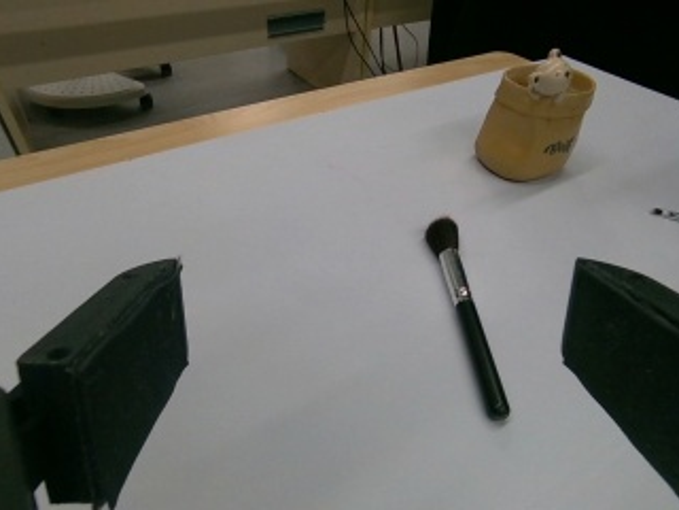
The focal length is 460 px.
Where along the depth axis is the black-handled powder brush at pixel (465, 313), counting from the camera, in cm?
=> 27.5 cm
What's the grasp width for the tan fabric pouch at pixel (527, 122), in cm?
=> 7.8 cm
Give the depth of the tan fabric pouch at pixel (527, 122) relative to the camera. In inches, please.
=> 14.5 in
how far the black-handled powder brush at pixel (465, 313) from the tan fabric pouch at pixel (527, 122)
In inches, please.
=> 7.3 in
